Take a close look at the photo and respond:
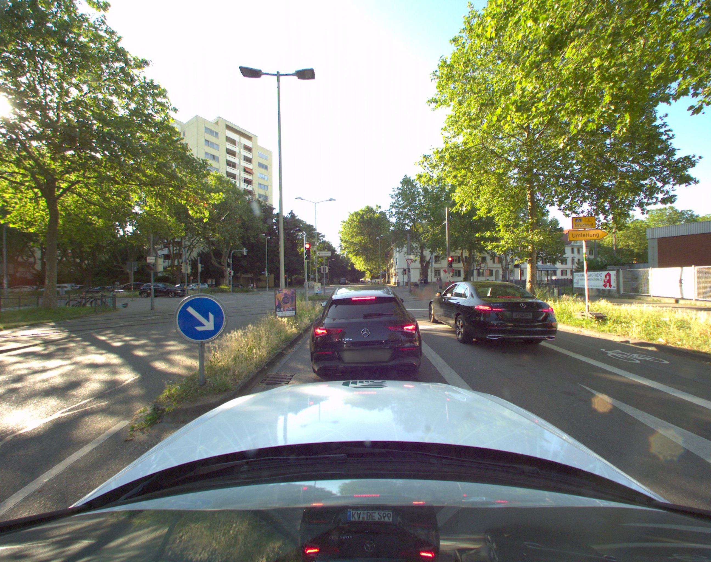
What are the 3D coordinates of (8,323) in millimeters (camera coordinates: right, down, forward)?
(-15067, 1841, 11392)

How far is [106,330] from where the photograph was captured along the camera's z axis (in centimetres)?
947

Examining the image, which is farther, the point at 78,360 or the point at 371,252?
the point at 371,252

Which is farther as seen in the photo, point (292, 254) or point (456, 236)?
point (292, 254)

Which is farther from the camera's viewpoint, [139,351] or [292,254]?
[292,254]

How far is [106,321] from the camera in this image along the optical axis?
37.7 ft

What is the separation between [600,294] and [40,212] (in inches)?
1488

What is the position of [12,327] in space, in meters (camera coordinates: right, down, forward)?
(-13.11, 1.79, 10.01)

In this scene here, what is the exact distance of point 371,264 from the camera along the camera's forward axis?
65.2 m

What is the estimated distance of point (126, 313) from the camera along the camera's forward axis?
14663mm

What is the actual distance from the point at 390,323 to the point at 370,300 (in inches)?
21.0

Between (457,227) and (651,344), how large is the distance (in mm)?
27618

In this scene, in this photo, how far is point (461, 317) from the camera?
20.5ft

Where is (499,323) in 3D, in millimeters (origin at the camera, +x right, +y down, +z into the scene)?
(2756, 865, 5278)

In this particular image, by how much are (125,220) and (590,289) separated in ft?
114

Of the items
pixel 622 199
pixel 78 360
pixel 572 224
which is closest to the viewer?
pixel 78 360

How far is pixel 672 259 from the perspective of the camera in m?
19.6

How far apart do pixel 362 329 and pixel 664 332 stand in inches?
305

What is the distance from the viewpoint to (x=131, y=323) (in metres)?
11.1

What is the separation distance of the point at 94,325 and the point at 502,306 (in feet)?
48.4

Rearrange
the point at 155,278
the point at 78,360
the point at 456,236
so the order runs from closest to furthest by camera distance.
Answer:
the point at 78,360
the point at 456,236
the point at 155,278

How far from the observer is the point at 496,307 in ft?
17.7

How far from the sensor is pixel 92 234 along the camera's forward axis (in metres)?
18.7
